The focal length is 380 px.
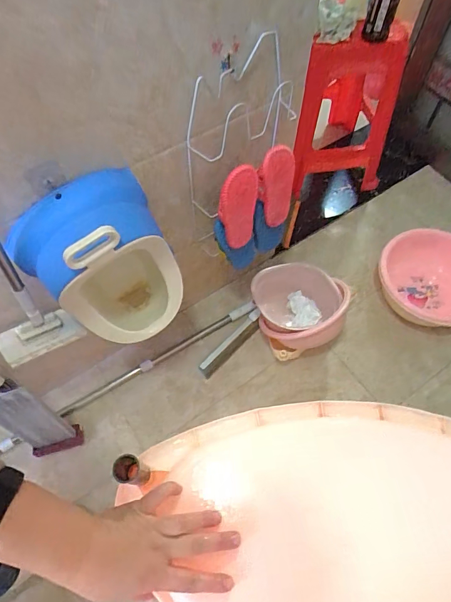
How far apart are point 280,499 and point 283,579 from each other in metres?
0.079

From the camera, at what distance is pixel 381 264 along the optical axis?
109.6 centimetres

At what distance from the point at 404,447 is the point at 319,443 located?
9.8cm

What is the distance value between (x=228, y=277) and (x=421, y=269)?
55.1 cm

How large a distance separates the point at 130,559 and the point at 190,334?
79.1 cm

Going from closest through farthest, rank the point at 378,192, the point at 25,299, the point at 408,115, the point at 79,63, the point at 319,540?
the point at 319,540
the point at 79,63
the point at 25,299
the point at 408,115
the point at 378,192

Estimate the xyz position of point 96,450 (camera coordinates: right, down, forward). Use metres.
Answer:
(-0.352, 0.406, 1.038)

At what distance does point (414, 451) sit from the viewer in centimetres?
44.9

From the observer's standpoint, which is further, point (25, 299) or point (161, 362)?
point (161, 362)

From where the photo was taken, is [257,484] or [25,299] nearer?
[257,484]

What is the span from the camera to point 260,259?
1197 millimetres

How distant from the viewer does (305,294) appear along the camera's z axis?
105.8 centimetres

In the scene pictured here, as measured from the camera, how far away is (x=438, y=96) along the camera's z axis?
39.68 inches

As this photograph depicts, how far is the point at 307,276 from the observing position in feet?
3.359

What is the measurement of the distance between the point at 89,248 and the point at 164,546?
1.331ft

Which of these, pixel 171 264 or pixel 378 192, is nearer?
pixel 171 264

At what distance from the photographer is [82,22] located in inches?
18.40

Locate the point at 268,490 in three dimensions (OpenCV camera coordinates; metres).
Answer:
(0.052, 0.231, 0.465)

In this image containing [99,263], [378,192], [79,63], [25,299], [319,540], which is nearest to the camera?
[319,540]

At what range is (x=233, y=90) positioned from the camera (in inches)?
25.06

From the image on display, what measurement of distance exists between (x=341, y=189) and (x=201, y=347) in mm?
681

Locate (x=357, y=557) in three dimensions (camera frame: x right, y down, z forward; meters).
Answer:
(0.149, 0.289, 0.431)

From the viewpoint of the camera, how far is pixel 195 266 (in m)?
1.017
